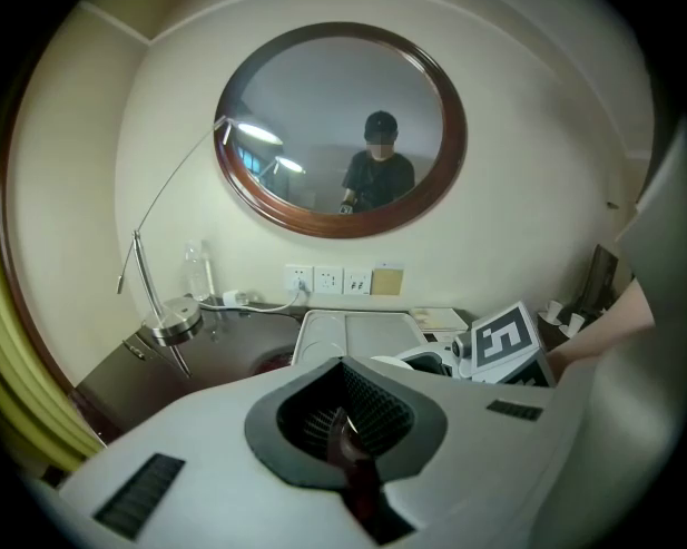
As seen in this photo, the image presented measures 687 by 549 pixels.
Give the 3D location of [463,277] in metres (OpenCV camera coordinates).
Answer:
(0.449, 0.014, 0.553)

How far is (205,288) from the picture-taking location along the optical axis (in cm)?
52.7

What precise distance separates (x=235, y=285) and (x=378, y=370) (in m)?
0.622

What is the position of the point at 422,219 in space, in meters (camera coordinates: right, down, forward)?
(0.249, -0.171, 0.487)

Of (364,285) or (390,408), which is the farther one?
(364,285)

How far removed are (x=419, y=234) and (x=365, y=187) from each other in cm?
22.2

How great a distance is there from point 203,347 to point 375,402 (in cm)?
46.4

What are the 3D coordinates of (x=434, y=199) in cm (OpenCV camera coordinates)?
(27.5, -22.4, 44.6)

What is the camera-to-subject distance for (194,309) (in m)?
0.414

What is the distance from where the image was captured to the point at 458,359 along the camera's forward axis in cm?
15.5

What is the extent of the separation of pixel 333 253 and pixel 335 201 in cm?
15.8

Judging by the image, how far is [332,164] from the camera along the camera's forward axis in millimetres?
422

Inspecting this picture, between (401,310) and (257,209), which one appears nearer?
(257,209)

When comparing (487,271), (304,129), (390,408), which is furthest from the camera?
(487,271)

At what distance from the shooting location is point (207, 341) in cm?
35.1

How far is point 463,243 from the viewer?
0.510 metres

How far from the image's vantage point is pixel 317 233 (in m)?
0.473

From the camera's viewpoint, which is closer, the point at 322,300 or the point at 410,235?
the point at 410,235

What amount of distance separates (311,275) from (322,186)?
0.274 meters

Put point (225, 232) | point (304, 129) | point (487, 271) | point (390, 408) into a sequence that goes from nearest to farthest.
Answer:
1. point (390, 408)
2. point (304, 129)
3. point (225, 232)
4. point (487, 271)

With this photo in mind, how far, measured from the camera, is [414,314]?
0.526 metres

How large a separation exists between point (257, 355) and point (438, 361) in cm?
36.6

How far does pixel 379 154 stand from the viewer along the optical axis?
414mm
